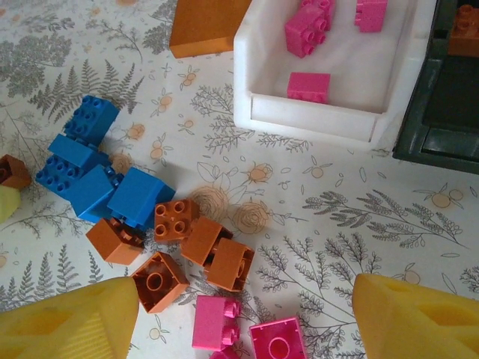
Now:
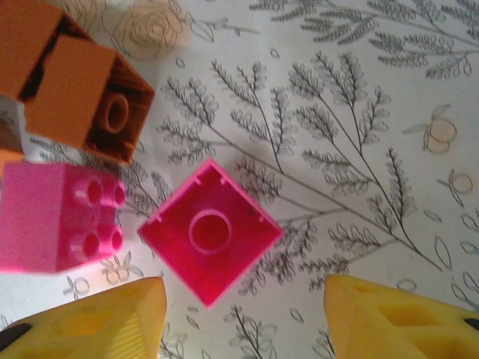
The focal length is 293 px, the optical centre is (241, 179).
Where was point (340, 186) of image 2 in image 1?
hidden
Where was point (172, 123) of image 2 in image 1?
[264, 269]
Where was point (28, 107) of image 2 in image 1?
[206, 269]
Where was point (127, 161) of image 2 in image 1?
[241, 289]
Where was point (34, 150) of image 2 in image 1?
[193, 280]
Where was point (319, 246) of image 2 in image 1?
[347, 343]
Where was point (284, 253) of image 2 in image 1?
[327, 346]
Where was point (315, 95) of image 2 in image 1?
[339, 256]
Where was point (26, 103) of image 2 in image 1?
[205, 266]
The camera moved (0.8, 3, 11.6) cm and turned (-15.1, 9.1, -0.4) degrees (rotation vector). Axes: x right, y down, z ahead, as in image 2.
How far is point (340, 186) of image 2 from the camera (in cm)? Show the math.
In image 1: hidden, so can't triangulate
Depth by eye: about 10.7 cm
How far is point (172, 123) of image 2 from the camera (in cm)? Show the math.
In image 1: (264, 269)
Lens distortion: small
Without the rotation = (264, 269) rotated by (15.1, -9.1, 0.4) degrees = (217, 189)
Shift in y = 189 - 123 = 66 px
Pixels from centre = 189 - 179 = 10 px
Depth = (focal length * move down - pixels from centre * move ahead) / shift = (293 * 3 - 10 * 11.6) / 66 = (879 - 116) / 66 = 763 / 66 = 11.6 cm
